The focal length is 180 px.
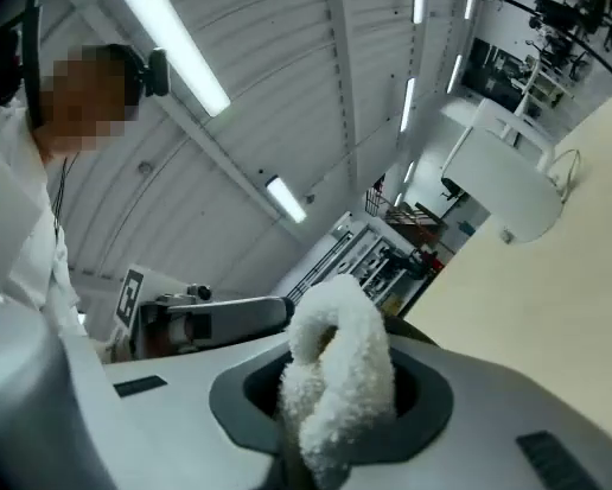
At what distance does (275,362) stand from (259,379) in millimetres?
10

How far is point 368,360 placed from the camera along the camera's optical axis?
2.20 inches

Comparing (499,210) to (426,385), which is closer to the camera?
(426,385)

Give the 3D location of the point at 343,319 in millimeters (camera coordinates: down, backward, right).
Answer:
(30, -68, 14)

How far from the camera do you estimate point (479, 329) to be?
155 mm

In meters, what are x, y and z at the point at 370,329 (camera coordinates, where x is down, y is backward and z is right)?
(0.032, -0.061, 0.024)

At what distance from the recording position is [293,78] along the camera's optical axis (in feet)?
5.991

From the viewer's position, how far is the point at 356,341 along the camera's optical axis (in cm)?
6.1

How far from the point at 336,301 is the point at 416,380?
0.154 ft

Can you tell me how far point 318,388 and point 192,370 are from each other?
2.05 inches

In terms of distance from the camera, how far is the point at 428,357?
58 mm

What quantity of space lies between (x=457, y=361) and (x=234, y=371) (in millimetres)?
92

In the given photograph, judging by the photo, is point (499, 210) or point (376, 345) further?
point (499, 210)

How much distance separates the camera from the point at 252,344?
0.271ft

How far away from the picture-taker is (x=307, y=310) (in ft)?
0.251

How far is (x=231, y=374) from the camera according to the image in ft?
0.201

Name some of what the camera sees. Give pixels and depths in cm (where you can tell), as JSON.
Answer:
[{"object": "kettle", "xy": [507, 188]}, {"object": "cloth", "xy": [337, 369], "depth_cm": 6.0}]

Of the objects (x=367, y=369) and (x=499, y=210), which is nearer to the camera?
(x=367, y=369)
